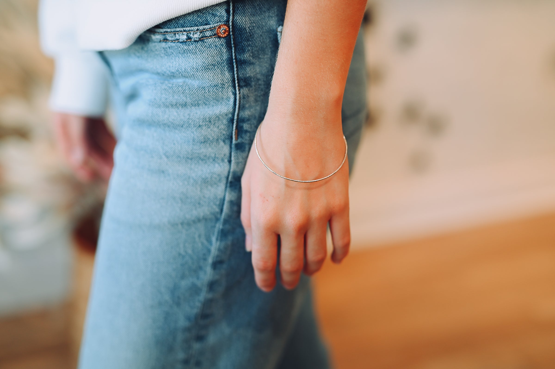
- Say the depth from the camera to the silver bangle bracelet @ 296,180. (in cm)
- 32 centimetres
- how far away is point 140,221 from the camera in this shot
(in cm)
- 36 centimetres
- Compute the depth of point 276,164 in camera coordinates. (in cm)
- 32 centimetres
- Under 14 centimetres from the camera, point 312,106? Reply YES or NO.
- NO
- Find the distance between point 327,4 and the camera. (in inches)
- 11 inches
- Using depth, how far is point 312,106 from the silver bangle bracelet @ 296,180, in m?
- 0.05 metres
